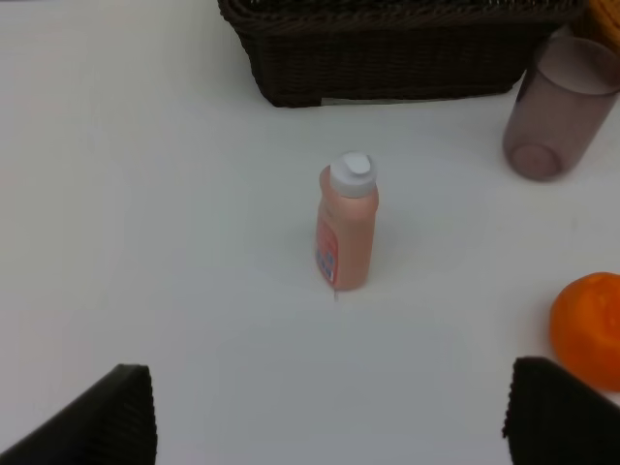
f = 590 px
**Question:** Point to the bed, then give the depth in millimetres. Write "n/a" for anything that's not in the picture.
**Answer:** n/a

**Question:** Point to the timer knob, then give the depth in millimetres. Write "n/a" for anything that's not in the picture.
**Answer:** n/a

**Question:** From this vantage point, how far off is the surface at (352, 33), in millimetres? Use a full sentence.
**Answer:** By my estimate, the surface at (352, 33) is 460mm from the camera.

